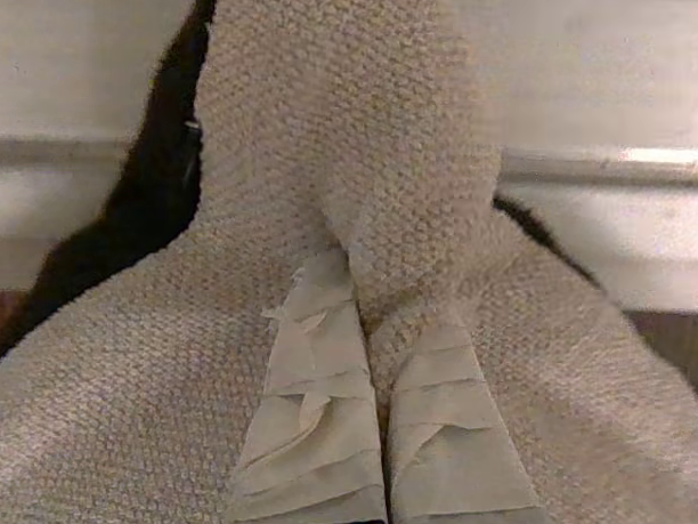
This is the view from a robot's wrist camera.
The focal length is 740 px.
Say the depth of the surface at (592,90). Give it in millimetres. About 227 millimetres from the camera.
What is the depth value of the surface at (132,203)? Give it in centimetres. Approximately 22.1 centimetres.
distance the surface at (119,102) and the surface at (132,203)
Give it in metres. About 0.030 metres apart.
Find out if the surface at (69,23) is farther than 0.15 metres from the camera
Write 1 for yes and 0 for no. 1
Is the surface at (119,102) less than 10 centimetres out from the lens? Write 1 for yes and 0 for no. 0
